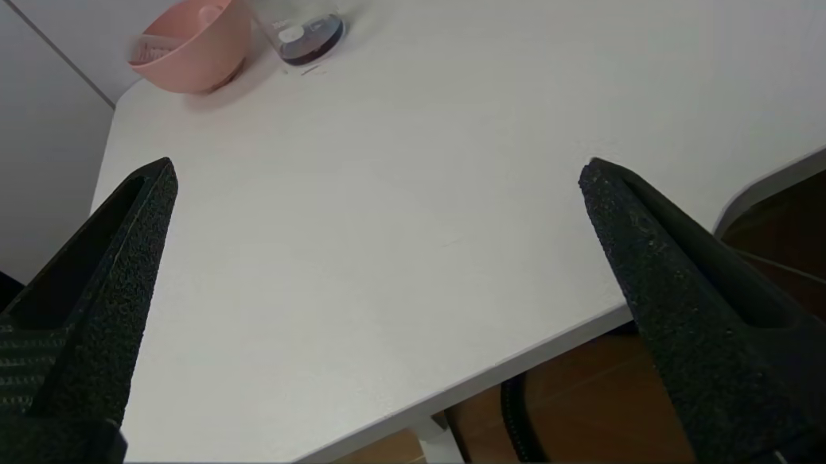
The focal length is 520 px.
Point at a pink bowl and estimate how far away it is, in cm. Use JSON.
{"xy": [202, 63], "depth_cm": 52.8}
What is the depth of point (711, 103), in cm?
27.4
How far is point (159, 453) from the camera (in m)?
0.302
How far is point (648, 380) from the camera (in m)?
0.851
